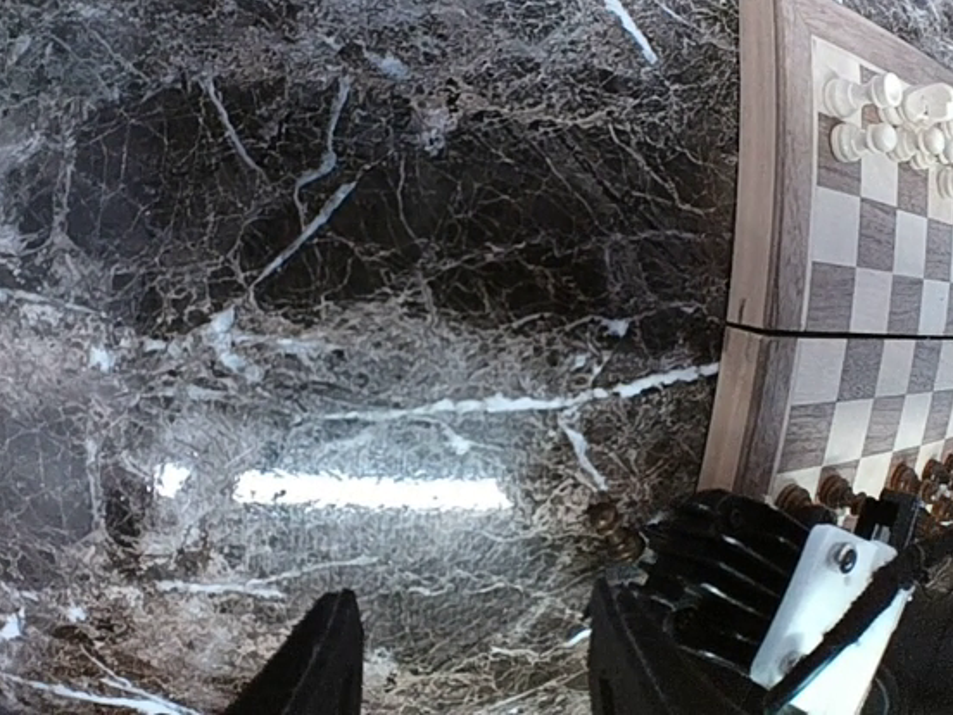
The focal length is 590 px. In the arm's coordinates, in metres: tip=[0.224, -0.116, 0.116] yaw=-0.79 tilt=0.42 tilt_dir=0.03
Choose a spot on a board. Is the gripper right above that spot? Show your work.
Board: pixel (874, 353)
Where the gripper would land: (380, 430)
Error right in the picture ≈ 0.213 m
Error up in the picture ≈ 0.012 m
Picture right, in the arm's axes = (cos(yaw), sin(yaw)) = (cos(-0.79), sin(-0.79)) = (0.704, -0.710)
Picture up, in the arm's axes = (-sin(yaw), cos(yaw)) = (0.710, 0.704)
Move = error right * picture right + error up * picture up = 0.213 * (0.704, -0.710) + 0.012 * (0.710, 0.704) = (0.158, -0.143) m
New position = tip + move = (0.224, -0.116) + (0.158, -0.143) = (0.382, -0.259) m
Distance to move = sqrt(0.158^2 + (-0.143)^2) = 0.213 m
Lined up (within 0.02 m)? 0.213 >= 0.02, so no
